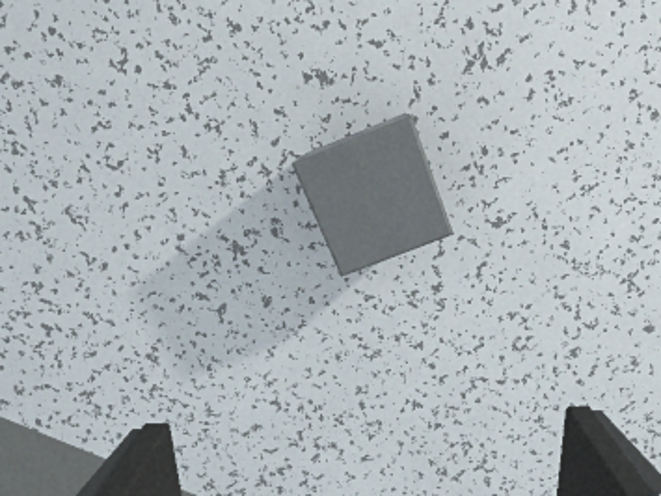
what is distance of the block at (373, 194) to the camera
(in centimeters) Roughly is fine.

approx. 20 cm

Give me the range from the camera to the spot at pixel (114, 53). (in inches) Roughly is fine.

approx. 10 in

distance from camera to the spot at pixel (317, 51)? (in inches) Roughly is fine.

approx. 9 in

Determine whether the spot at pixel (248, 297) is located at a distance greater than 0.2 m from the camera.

yes

